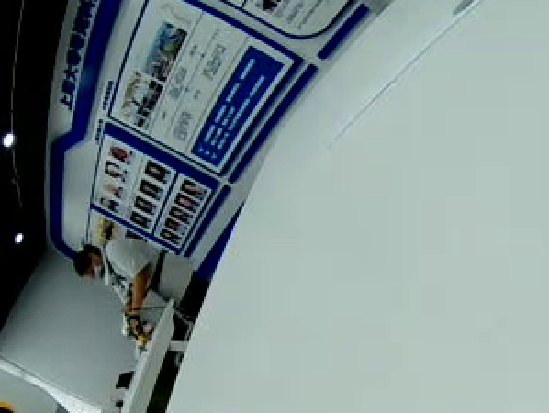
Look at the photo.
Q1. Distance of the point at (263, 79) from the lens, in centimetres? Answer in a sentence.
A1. The estimated depth of the point at (263, 79) from the camera is 236.1 centimetres.

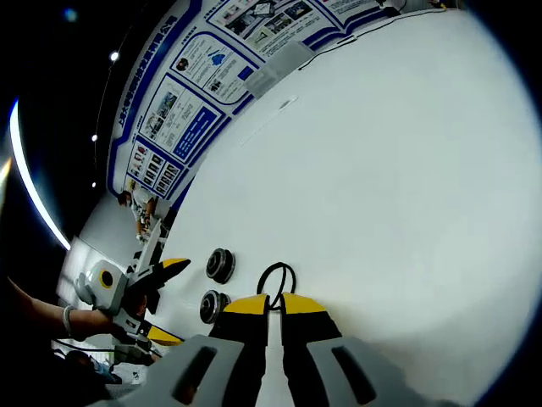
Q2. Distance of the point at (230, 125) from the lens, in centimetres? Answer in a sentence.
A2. The estimated depth of the point at (230, 125) from the camera is 217.0 centimetres.

